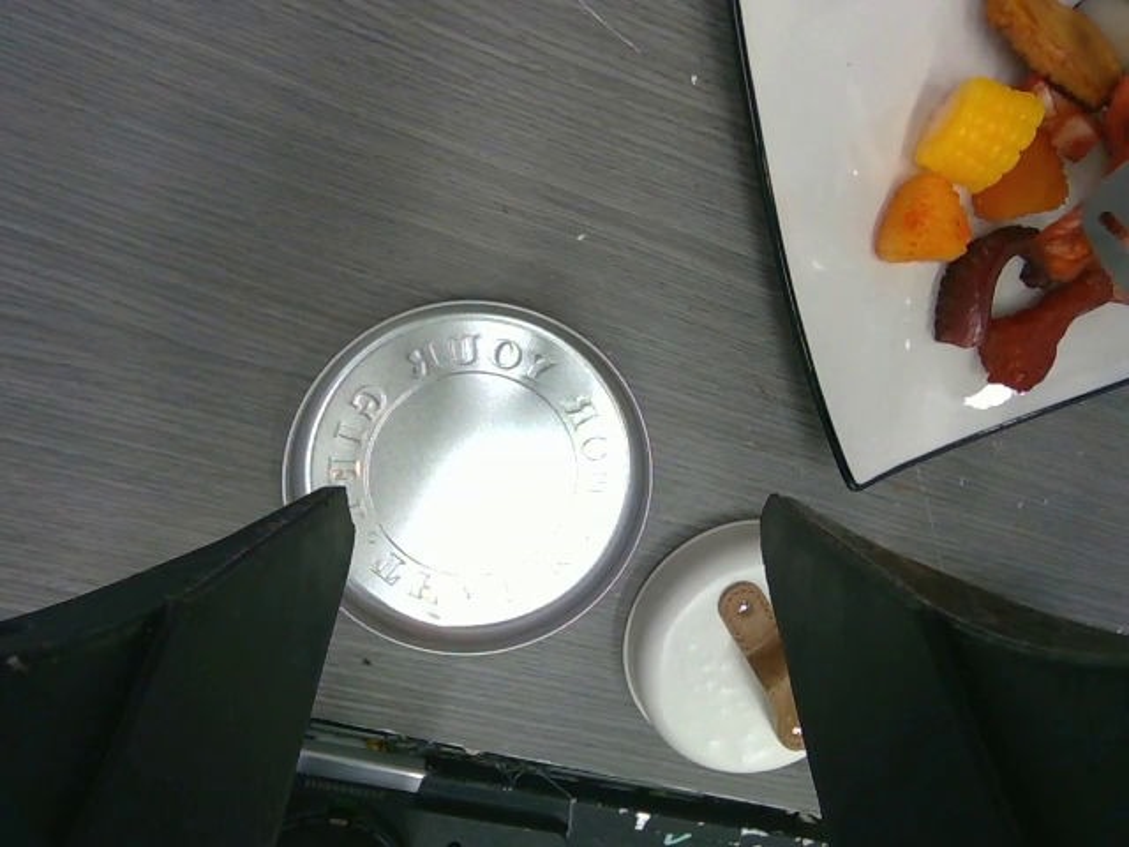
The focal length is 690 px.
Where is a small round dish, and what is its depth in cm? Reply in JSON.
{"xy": [480, 433], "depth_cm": 27.1}
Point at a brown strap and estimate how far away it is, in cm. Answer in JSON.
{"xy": [747, 609], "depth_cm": 27.4}
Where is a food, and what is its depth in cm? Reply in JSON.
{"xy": [1032, 186], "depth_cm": 26.4}
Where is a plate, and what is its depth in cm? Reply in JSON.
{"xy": [849, 78], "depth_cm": 25.7}
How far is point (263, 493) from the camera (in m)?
0.26
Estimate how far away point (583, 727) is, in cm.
30.1
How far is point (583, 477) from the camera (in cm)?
28.0
